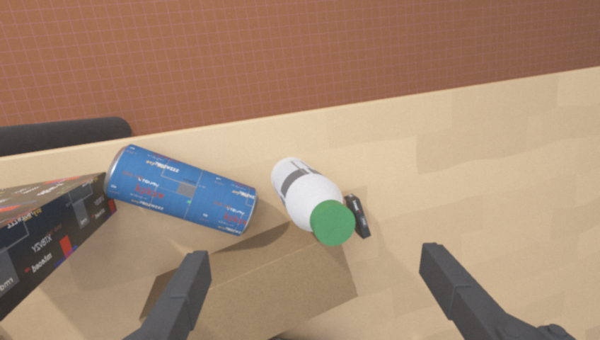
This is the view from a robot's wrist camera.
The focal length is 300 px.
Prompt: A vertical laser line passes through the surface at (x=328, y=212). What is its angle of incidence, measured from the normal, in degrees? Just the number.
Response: 1

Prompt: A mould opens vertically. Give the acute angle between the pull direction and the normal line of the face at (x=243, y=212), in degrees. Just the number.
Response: 13

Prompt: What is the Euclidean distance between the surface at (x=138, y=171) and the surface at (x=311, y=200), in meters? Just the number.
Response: 0.156

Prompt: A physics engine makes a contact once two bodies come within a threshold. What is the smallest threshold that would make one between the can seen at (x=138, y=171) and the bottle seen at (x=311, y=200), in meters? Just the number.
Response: 0.018

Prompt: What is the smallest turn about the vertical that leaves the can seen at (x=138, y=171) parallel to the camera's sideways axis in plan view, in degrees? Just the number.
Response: 24

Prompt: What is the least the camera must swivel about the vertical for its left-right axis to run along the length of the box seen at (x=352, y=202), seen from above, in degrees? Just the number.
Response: 70

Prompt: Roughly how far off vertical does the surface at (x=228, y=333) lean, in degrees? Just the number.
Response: 90

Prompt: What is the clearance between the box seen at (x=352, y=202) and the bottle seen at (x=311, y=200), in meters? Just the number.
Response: 0.049

